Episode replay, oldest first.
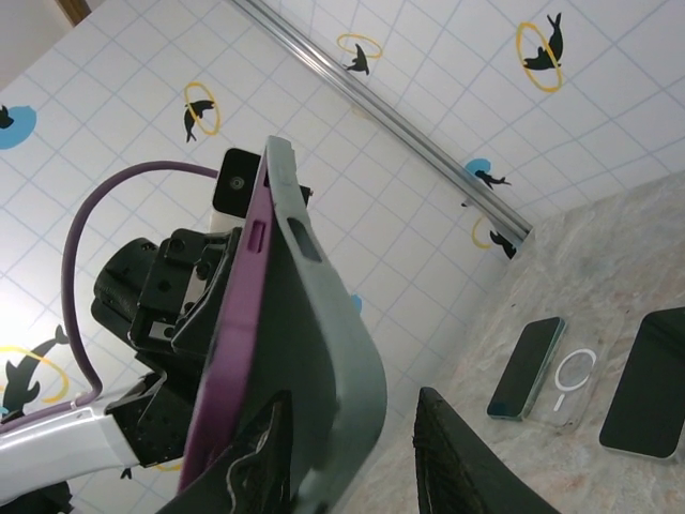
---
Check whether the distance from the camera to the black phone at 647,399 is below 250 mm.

Nope.

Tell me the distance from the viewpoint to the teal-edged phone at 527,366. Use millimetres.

Approximately 522 mm.

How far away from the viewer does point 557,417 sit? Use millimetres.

Approximately 433 mm.

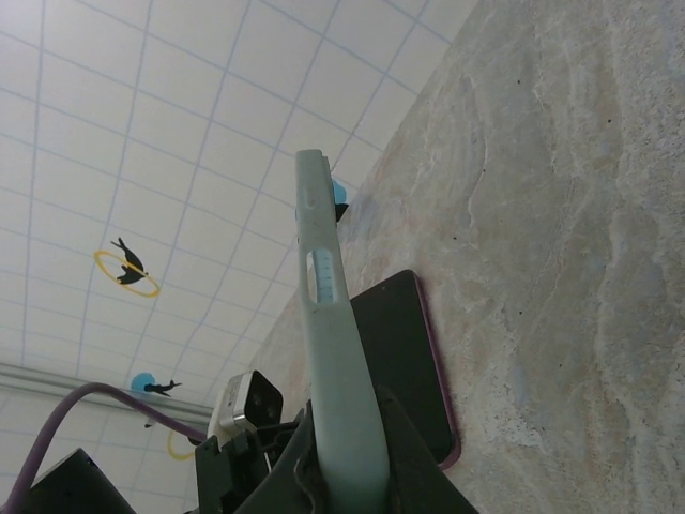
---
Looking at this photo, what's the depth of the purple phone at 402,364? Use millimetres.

Approximately 278 mm.

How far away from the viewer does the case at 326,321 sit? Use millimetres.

Approximately 83 mm.

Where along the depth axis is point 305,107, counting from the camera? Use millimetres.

Approximately 475 mm.

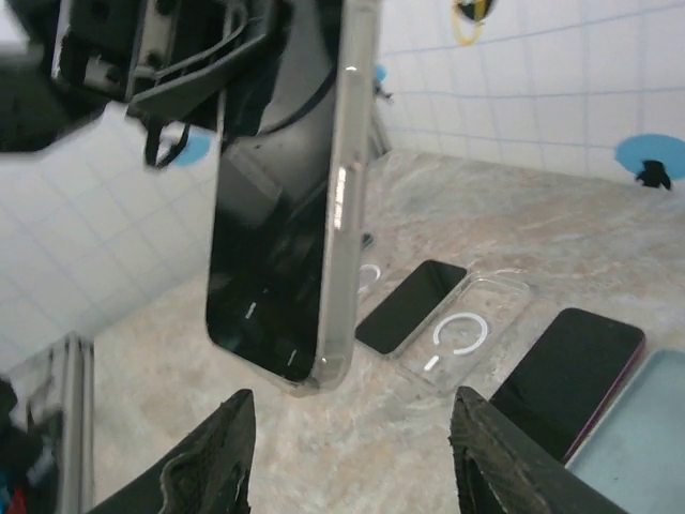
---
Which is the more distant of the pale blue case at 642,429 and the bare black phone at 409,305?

The bare black phone.

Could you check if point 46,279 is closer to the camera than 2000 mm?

Yep.

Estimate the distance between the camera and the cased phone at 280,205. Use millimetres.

Approximately 124 mm.

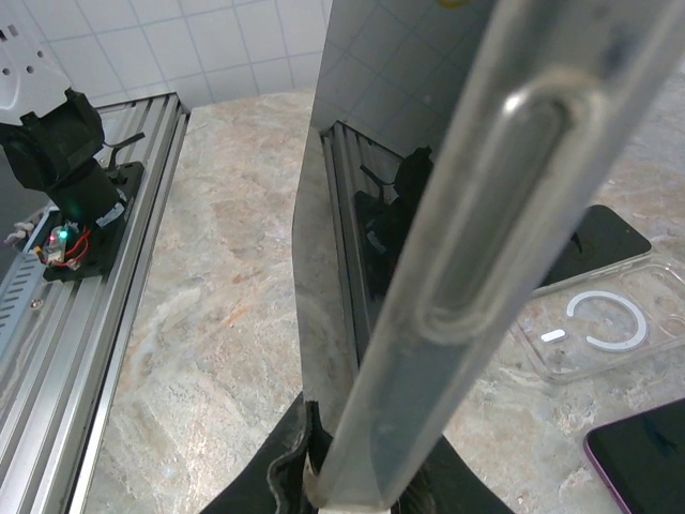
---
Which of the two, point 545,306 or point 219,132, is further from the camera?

Point 219,132.

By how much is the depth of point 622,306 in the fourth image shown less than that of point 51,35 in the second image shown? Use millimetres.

85 mm.

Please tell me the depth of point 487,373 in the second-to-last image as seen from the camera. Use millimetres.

Approximately 378 mm.

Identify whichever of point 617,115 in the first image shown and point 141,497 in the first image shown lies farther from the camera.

Point 141,497 in the first image shown.

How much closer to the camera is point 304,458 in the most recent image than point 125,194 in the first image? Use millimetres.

700 mm.

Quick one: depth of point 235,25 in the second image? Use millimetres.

Approximately 418 mm.

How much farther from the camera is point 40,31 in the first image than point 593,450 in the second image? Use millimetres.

1828 mm.

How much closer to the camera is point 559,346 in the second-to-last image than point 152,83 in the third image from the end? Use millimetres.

91 mm.

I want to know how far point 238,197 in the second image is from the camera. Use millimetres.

Approximately 550 mm.

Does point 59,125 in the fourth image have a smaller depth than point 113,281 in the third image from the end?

Yep.

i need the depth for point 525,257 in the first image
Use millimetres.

Approximately 777 mm.

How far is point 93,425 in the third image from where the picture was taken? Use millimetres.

Approximately 539 mm.

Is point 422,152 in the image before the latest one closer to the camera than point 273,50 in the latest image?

Nope.

